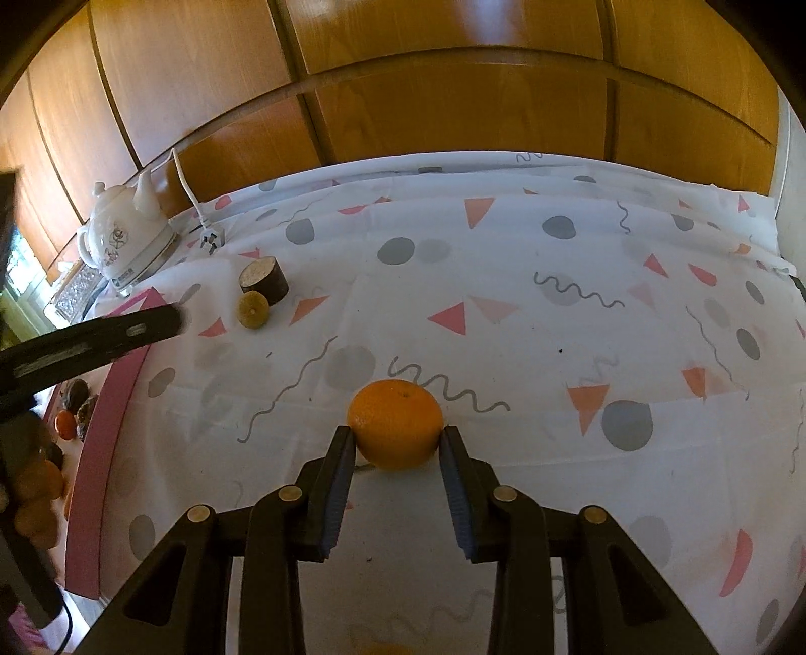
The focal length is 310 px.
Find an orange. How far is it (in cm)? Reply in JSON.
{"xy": [396, 423], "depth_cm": 10.9}
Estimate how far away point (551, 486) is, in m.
0.11
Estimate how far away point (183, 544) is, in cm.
5.1
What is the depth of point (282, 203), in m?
0.36
